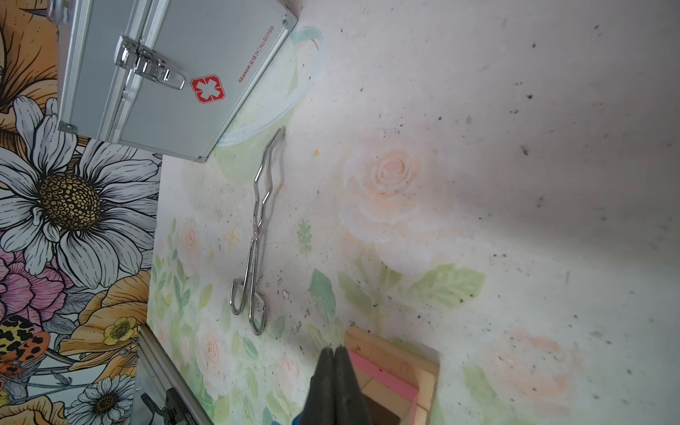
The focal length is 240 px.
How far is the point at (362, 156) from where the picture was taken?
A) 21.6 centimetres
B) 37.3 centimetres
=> A
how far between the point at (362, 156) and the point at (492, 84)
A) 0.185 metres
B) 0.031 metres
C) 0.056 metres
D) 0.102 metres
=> D
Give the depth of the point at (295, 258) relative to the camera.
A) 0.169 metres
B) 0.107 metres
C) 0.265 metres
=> C
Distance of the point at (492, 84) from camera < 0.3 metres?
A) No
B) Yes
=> B
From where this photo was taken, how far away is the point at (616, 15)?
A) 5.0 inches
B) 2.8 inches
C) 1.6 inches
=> A
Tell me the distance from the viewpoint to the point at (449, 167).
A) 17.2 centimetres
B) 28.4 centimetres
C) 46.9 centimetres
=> A
